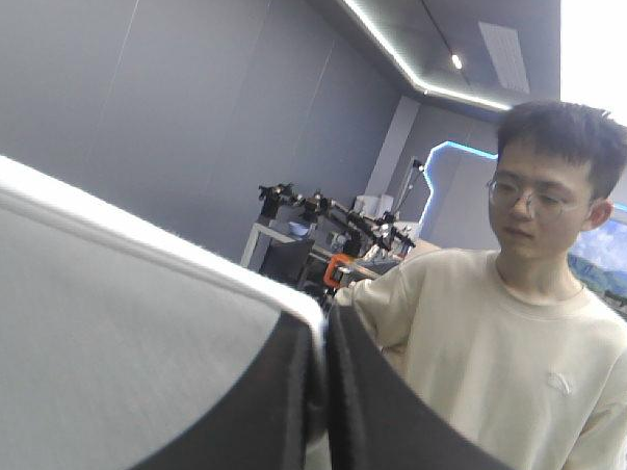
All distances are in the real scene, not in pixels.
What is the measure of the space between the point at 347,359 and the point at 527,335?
831mm

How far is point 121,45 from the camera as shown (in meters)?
2.58

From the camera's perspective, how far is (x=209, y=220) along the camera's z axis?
3.77 metres

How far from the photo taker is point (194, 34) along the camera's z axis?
2937 millimetres

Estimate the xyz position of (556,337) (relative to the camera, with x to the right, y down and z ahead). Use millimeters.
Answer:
(384, 161, 828)

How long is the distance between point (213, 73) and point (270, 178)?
1.17 meters

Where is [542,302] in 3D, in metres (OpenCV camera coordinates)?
(0.374, 0.109, 0.853)

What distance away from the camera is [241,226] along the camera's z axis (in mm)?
4113

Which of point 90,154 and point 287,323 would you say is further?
point 90,154

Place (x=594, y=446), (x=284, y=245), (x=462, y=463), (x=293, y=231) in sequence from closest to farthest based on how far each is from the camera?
1. (x=462, y=463)
2. (x=594, y=446)
3. (x=284, y=245)
4. (x=293, y=231)

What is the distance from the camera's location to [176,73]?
2950mm

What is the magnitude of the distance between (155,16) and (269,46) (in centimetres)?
101.5

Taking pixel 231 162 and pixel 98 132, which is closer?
pixel 98 132

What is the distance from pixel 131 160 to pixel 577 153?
2.66 metres

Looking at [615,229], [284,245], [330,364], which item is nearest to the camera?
[330,364]

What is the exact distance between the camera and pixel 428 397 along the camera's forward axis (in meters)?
0.89

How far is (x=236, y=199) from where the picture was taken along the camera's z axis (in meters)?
3.92

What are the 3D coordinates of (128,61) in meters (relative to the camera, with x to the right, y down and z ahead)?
(-0.969, -0.908, 2.663)

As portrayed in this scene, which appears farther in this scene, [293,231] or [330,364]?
[293,231]

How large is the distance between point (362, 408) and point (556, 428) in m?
0.87

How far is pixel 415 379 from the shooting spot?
0.92 metres

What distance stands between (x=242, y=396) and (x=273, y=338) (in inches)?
0.81

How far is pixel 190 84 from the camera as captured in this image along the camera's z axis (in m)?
3.07
